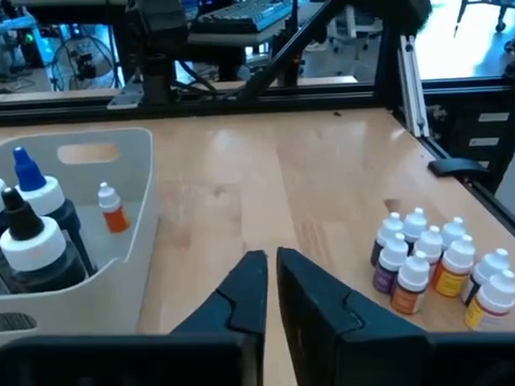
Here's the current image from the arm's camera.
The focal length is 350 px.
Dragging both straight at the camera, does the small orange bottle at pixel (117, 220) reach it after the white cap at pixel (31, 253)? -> yes
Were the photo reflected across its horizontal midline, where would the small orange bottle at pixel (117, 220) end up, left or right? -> left
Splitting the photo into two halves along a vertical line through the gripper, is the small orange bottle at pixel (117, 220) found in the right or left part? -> left
